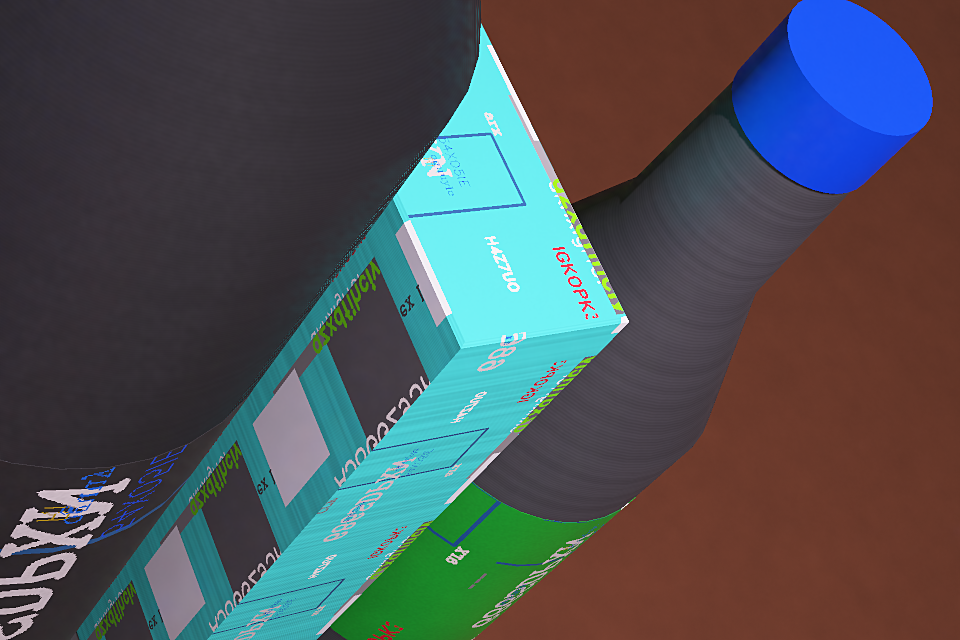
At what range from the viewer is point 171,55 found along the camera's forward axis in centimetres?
21.7

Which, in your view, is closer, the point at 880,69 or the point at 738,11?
the point at 880,69

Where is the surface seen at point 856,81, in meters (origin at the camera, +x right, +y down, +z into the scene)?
(0.063, -0.040, 0.306)

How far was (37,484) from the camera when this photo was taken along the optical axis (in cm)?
28.7

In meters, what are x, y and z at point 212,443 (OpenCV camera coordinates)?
(-0.047, 0.022, 0.317)

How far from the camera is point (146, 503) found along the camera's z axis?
313mm

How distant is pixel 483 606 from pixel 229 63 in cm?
21.7

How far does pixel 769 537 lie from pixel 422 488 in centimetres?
151.9

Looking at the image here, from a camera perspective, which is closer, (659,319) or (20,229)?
(20,229)

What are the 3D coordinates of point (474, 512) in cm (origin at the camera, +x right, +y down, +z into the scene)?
(-0.1, 4.0, 37.9)

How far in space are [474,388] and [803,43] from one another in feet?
0.265

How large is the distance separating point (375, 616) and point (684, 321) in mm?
120

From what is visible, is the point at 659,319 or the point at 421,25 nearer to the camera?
the point at 421,25

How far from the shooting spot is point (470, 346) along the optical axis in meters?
0.297

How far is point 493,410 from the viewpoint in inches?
12.94

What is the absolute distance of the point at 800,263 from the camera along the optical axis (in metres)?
2.079

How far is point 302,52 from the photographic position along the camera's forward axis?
22.2 centimetres

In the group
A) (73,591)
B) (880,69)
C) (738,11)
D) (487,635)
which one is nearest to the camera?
(880,69)

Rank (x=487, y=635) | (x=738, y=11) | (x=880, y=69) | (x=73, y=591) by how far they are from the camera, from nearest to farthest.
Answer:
(x=880, y=69) < (x=73, y=591) < (x=487, y=635) < (x=738, y=11)

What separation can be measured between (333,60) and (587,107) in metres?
1.844

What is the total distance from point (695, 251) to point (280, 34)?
12.9 centimetres

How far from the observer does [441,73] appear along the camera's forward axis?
0.801 feet

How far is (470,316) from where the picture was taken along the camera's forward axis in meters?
0.299
